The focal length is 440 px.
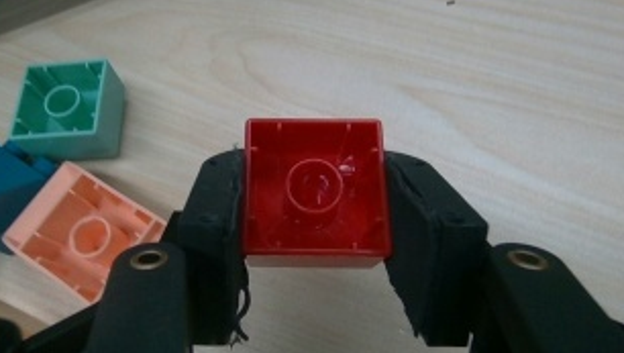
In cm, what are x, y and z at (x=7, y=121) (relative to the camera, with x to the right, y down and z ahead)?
(-12.6, -2.3, 17.2)

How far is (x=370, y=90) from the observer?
0.584 feet

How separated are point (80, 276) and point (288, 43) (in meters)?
0.120

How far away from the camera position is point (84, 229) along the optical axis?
13.5cm

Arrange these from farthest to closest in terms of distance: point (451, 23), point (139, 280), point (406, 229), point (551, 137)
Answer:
point (451, 23) > point (551, 137) > point (406, 229) > point (139, 280)

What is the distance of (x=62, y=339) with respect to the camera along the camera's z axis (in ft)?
0.200

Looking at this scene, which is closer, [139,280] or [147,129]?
[139,280]

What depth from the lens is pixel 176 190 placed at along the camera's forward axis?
6.34 inches

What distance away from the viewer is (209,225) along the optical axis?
0.072 meters

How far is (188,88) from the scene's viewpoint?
0.584 feet

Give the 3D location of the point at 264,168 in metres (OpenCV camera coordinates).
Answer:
(-0.012, -0.002, 0.105)

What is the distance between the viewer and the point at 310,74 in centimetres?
18.1

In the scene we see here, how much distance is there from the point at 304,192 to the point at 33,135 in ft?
0.338

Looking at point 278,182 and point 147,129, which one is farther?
point 147,129

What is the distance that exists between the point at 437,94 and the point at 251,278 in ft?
0.327

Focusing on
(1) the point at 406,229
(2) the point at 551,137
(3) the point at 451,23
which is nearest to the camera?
(1) the point at 406,229

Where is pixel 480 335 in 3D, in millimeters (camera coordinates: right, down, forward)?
(27, 26, 75)

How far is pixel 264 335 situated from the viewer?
14.2 cm

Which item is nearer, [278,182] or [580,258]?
[278,182]

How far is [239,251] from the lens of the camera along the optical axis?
0.277 feet

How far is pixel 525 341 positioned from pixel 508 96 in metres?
0.139

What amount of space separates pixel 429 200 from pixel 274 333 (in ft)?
0.275

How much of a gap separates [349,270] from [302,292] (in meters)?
0.017
